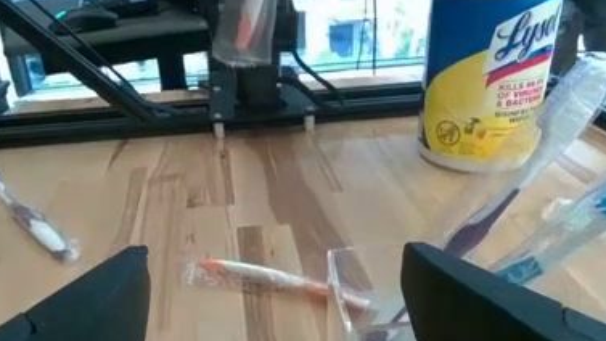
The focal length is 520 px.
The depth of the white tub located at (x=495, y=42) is 18.1 inches.
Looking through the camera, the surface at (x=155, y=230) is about 16.9 inches away.
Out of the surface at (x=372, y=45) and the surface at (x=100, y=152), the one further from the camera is the surface at (x=372, y=45).
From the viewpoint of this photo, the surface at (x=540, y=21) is 18.0 inches away.
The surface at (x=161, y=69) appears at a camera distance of 37.8 inches.
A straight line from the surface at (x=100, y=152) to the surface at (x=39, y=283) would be 9.7 inches long.
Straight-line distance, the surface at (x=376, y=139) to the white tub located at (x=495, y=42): 6.9 inches.
